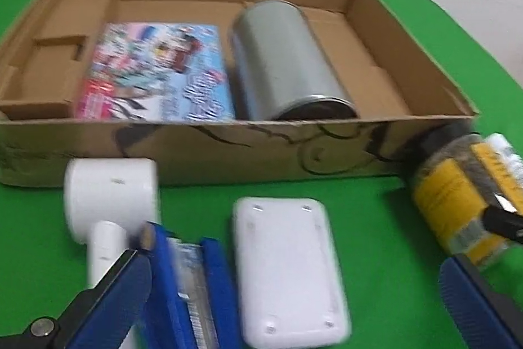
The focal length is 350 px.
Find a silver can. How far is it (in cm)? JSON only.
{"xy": [286, 77], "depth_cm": 24.6}
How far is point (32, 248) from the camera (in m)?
0.19
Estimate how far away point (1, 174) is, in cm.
20.2
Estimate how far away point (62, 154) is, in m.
0.20
